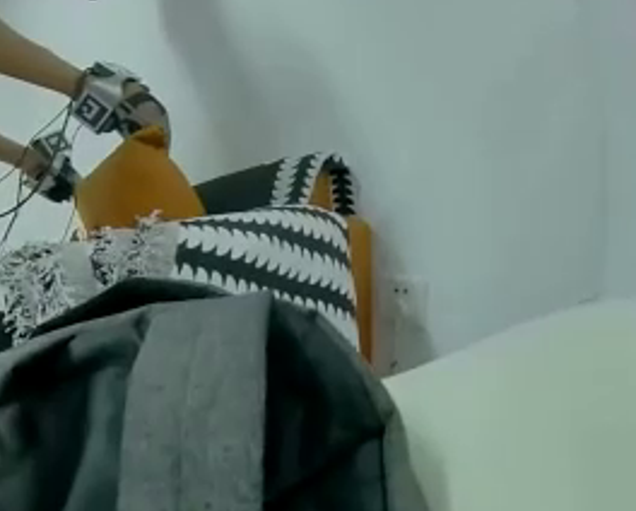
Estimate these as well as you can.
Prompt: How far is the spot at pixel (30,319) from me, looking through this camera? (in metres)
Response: 0.230 metres

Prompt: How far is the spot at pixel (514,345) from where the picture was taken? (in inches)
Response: 7.5 inches

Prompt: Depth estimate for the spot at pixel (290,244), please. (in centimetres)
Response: 46.7 centimetres

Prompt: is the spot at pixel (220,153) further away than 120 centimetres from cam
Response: no

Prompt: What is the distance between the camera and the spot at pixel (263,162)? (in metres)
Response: 0.813 metres

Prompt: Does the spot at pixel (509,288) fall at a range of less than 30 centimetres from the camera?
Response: no

